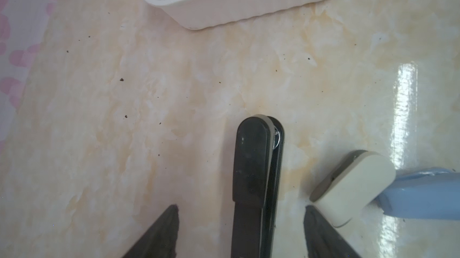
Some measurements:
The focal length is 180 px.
I need to move sideways to line up with the small cream stapler at pixel (351, 188), and the move is 8.5 cm to the right.
I need to move sideways to line up with the small blue stapler at pixel (435, 196), and the move is 13.4 cm to the right.
I need to move sideways to line up with the black stapler at pixel (254, 174), and the move is 1.2 cm to the right.
Projected onto the approach axis, the distance from the fingertips to the small blue stapler at pixel (435, 196) comes to 2.2 cm.
Counting only the direction the gripper points, the black stapler at pixel (254, 174) is ahead of the jaw tips by 4.2 cm.
